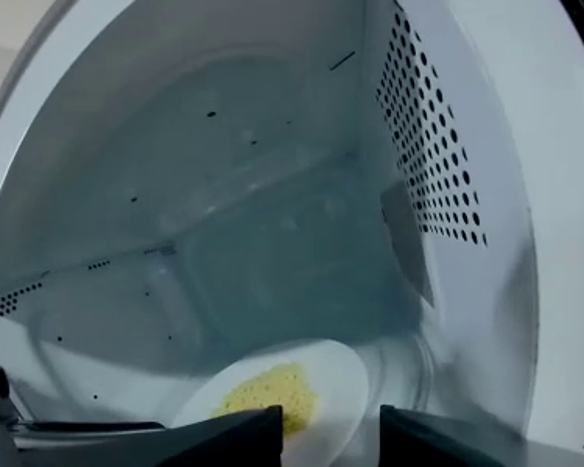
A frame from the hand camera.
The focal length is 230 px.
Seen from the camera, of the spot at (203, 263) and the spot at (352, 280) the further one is the spot at (203, 263).
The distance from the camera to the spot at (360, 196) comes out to 270 mm.
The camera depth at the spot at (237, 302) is 330 mm.
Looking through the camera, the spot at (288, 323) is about 305 mm away.
